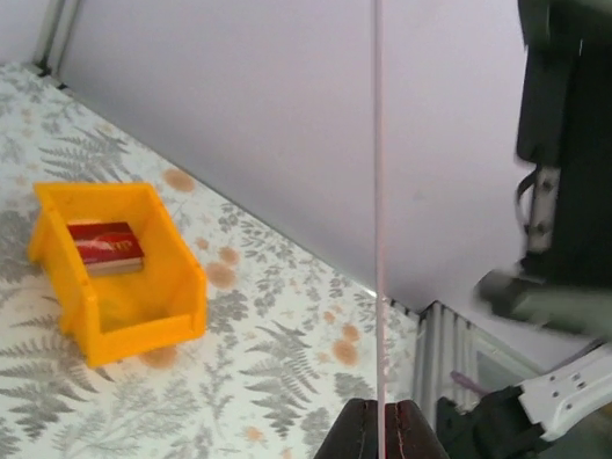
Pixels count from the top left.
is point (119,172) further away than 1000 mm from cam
No.
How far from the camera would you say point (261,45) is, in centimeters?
72.8 cm.
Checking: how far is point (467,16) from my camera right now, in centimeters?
64.2 cm.
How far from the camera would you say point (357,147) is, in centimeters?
76.9 cm.
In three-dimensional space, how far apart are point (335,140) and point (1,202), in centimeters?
42.9 cm.
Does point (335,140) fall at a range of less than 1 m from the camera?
Yes.
